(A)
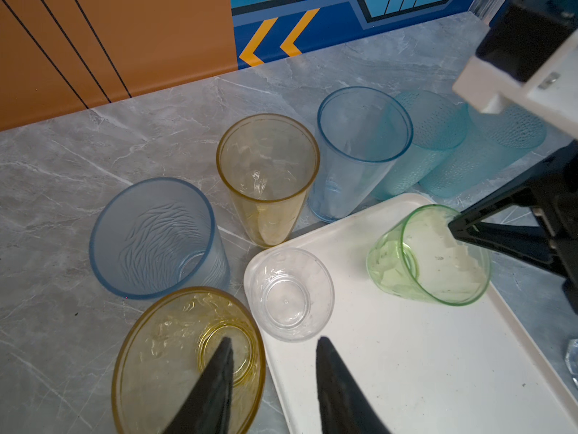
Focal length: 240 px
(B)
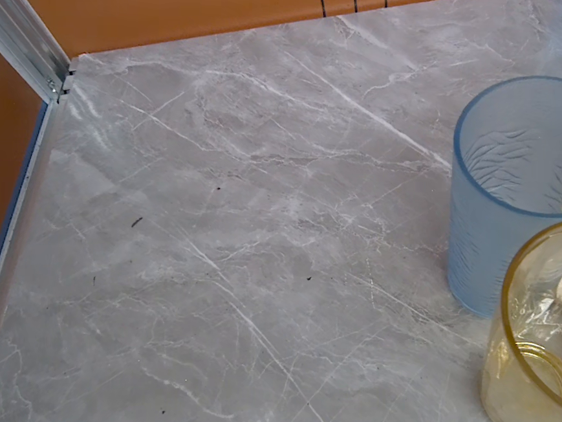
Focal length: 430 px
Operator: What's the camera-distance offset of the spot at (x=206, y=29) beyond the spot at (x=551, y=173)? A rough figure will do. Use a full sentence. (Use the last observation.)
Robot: Compared with the spot at (x=551, y=173), the spot at (x=206, y=29) is farther from the lens by 0.33 m.
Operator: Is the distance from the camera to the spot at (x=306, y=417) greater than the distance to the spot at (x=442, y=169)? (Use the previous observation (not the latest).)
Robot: no
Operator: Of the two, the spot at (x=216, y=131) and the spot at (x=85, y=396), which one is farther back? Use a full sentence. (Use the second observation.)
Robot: Comparing the spot at (x=85, y=396) and the spot at (x=216, y=131), the more distant object is the spot at (x=216, y=131).
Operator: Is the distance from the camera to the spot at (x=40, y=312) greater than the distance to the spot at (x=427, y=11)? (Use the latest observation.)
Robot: no
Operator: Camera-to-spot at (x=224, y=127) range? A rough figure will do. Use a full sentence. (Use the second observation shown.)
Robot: The photo places the spot at (x=224, y=127) at a depth of 0.46 m.
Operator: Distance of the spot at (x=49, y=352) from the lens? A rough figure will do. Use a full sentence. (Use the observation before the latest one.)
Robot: The distance from the camera to the spot at (x=49, y=352) is 0.24 m.
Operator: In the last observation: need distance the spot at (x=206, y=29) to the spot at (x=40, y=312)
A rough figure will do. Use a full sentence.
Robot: The actual distance between the spot at (x=206, y=29) and the spot at (x=40, y=312) is close to 0.35 m.
